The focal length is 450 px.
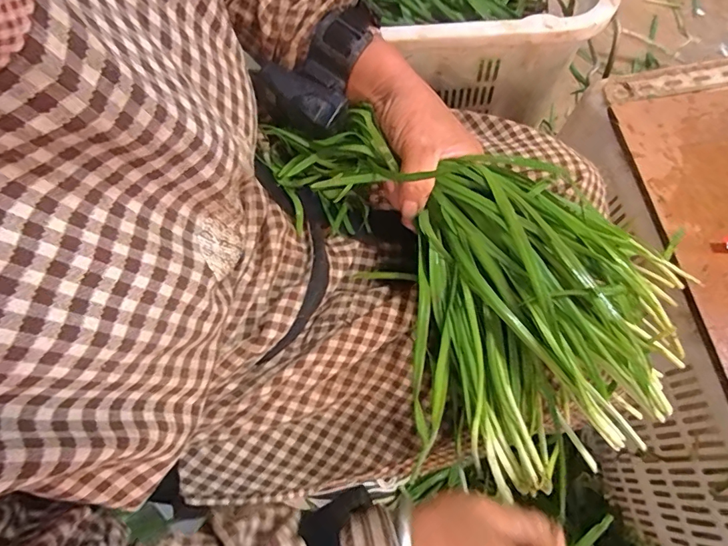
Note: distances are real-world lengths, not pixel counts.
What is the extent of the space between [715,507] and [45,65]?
536mm

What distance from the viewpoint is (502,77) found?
2.024 feet

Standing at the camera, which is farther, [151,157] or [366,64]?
[366,64]

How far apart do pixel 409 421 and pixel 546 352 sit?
0.124 meters

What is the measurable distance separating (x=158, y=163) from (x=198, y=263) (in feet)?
0.168

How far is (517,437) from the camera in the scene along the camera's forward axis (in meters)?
0.309

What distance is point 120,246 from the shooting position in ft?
0.629

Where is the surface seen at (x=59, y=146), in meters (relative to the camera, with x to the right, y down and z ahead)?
(-0.099, -0.041, 0.155)

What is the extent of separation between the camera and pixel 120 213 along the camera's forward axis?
0.195 meters

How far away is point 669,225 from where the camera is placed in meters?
0.394

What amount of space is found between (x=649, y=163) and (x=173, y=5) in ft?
1.392

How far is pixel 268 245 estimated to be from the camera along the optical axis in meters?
0.328

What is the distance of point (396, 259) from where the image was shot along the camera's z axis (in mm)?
389

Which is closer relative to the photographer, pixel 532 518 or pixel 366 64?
pixel 532 518

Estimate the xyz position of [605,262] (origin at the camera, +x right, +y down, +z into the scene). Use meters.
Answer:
(0.161, -0.007, 0.288)

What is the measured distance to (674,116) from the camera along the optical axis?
1.453 ft

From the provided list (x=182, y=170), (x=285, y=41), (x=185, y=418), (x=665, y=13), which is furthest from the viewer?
(x=665, y=13)

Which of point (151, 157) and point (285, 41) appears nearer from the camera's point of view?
point (151, 157)

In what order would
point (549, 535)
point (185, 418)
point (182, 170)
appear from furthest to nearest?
point (549, 535)
point (185, 418)
point (182, 170)

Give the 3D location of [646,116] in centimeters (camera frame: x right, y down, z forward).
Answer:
(29.3, -16.2, 44.7)

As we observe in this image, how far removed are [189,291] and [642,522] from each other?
1.798 feet

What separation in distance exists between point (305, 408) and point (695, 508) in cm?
37.8

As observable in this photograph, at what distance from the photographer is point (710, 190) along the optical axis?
0.405 metres
